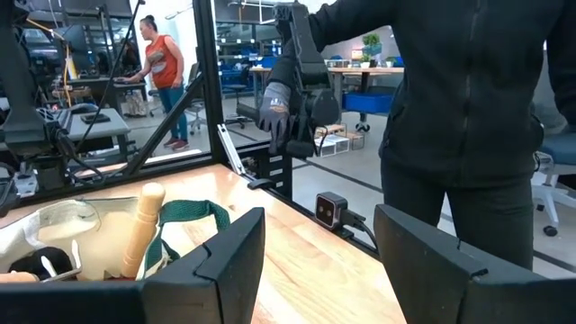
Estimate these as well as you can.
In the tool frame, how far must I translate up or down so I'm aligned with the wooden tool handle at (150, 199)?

Down: 4.3 cm

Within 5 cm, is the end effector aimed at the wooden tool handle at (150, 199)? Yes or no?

No

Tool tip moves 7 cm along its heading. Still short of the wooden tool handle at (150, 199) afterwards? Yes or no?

Yes

